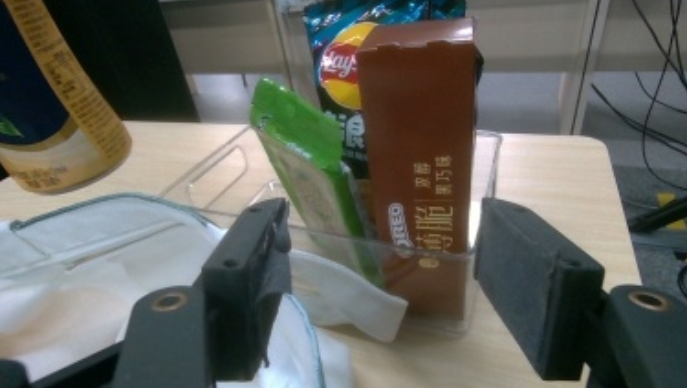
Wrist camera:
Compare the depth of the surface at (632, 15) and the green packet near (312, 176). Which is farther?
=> the surface at (632, 15)
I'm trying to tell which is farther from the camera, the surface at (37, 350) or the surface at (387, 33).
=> the surface at (37, 350)
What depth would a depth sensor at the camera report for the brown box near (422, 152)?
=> roughly 8 inches
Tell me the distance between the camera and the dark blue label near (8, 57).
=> roughly 7 inches
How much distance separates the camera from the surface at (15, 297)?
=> roughly 11 inches
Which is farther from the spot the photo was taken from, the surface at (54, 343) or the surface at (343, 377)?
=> the surface at (54, 343)
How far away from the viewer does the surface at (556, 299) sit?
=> roughly 3 inches
